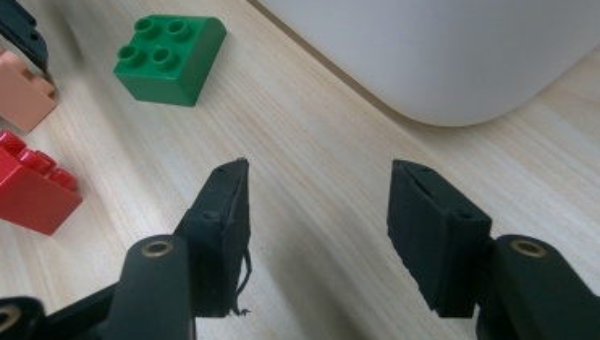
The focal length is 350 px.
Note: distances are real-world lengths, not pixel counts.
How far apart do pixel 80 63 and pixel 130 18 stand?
0.037m

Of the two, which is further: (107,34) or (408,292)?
(107,34)

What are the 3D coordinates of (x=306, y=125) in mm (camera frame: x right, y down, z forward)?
(3, -18, 144)

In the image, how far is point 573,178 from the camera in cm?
12.2

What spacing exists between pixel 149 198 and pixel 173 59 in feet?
0.189

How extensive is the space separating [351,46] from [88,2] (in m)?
0.175

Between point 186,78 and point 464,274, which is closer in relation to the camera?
point 464,274

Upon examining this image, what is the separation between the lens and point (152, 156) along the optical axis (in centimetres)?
14.7

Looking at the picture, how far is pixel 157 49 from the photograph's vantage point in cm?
14.4

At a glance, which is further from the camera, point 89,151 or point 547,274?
point 89,151

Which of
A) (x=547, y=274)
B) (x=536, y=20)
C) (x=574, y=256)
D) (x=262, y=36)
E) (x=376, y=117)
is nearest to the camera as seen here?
(x=547, y=274)

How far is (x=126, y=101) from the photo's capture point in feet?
0.535

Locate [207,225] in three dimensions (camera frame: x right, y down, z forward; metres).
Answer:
(-0.018, 0.011, 0.066)

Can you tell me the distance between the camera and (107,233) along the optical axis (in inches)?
5.26

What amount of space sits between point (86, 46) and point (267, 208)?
0.470 ft

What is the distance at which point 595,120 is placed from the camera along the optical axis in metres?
0.130

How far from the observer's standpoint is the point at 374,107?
0.144 metres

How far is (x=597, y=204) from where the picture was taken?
0.385 feet

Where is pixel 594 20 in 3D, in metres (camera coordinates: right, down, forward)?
(0.083, -0.042, 0.100)

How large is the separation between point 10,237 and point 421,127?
0.561 feet

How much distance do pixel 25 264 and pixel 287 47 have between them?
0.466 feet

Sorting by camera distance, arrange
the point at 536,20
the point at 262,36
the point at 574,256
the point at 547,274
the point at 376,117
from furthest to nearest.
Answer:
the point at 262,36 > the point at 376,117 > the point at 574,256 > the point at 536,20 > the point at 547,274

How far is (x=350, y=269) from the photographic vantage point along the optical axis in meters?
0.117
